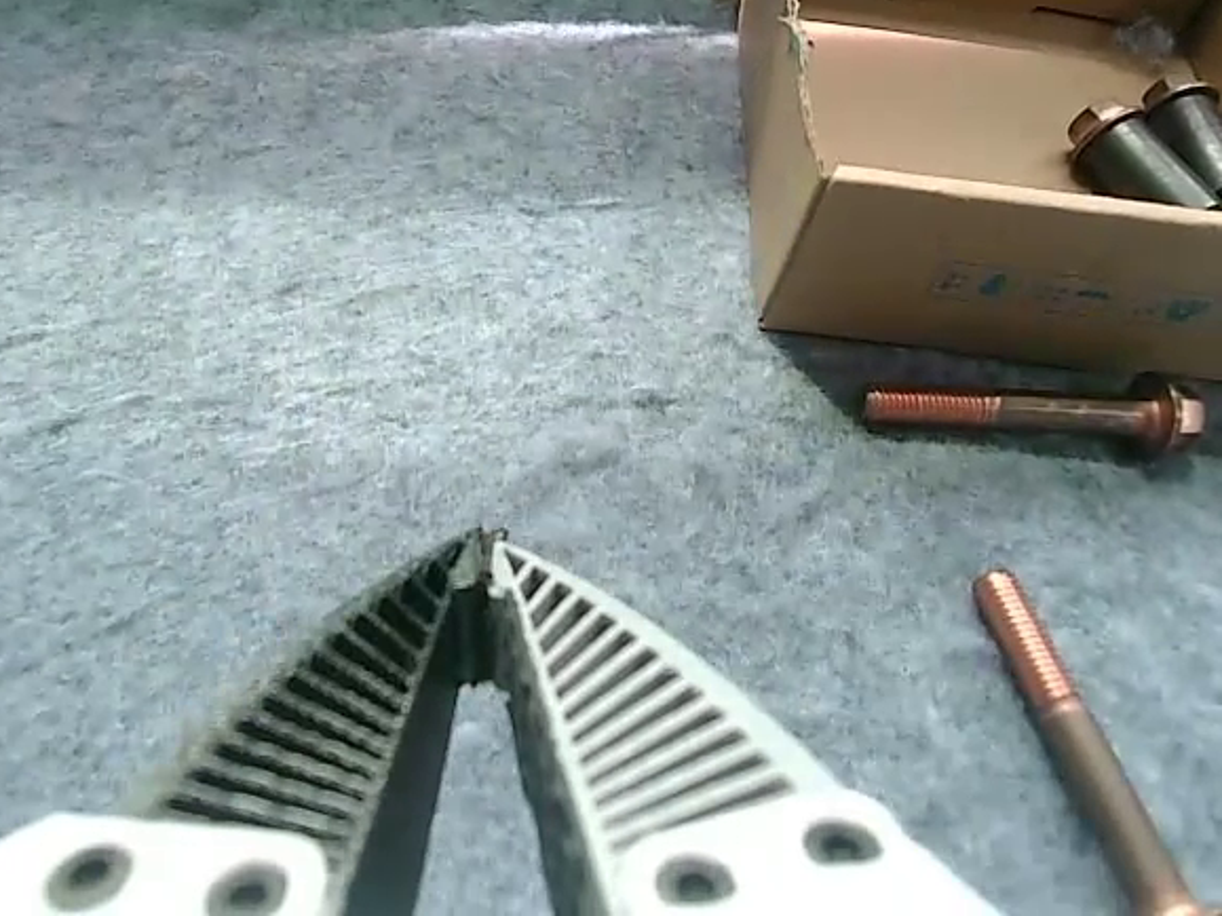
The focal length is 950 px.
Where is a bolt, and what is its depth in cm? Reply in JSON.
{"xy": [1159, 418], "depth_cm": 21.6}
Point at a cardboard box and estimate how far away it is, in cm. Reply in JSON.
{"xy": [923, 55], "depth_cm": 29.9}
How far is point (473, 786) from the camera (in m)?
0.173
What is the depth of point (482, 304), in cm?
23.3
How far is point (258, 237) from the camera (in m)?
0.239
